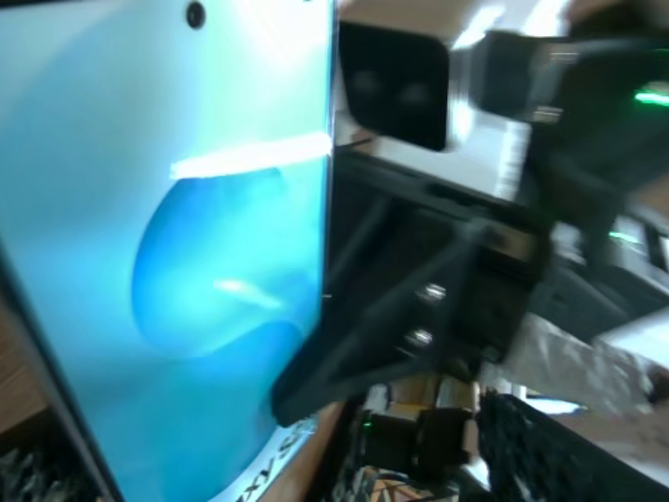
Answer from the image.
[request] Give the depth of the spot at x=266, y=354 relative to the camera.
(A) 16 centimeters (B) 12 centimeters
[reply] (B)
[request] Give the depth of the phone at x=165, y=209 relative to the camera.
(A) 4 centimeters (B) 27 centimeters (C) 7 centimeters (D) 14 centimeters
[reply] (C)
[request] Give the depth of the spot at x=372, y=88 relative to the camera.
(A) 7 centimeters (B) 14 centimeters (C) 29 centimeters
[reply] (B)
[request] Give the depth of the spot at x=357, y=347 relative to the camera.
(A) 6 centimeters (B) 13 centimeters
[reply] (B)
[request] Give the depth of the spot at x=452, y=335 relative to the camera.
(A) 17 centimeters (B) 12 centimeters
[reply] (A)
